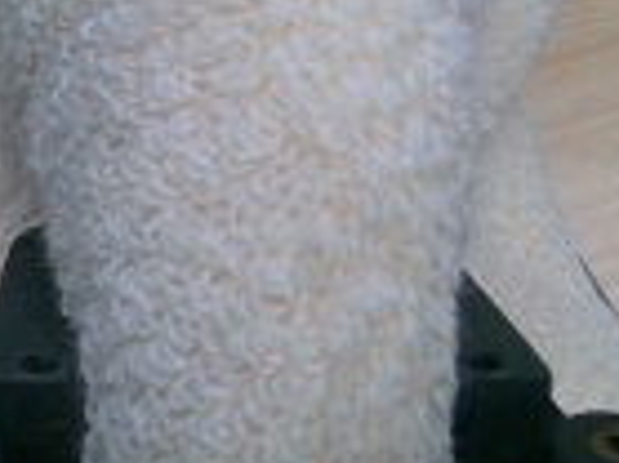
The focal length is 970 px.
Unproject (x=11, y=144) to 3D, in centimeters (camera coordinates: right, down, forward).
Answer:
(-3.2, -0.9, 10.0)

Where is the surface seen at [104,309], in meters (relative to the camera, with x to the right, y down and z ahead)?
(-0.017, 0.006, 0.077)

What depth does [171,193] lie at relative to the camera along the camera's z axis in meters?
0.076

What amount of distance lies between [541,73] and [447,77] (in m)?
0.298

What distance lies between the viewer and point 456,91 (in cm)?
8.1

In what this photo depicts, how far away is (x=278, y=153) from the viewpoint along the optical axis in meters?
0.076

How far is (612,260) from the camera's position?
34.1 cm

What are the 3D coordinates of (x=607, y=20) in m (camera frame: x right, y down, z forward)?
(0.105, -0.077, 0.380)

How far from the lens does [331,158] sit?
76 millimetres

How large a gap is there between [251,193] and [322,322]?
0.037ft

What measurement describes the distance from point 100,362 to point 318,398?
1.8 centimetres

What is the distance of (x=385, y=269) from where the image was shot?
0.075 metres

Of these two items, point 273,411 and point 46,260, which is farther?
point 46,260

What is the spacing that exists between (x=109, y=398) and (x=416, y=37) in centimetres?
3.8

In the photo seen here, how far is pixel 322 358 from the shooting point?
72 millimetres

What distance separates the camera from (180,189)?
7.6cm

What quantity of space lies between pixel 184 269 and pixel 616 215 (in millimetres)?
294

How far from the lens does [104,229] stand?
0.256 ft
